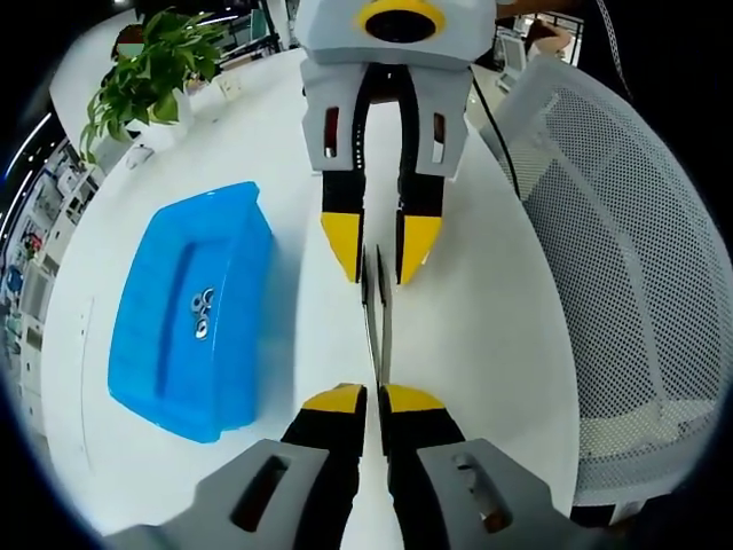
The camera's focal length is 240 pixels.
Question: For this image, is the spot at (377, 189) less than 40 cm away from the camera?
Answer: yes

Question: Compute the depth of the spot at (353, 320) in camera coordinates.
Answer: 15.4 cm

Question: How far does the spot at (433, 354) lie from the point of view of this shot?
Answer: 14.1 cm

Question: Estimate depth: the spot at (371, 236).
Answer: 18.4 cm

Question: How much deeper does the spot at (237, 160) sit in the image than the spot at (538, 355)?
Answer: 12.7 cm

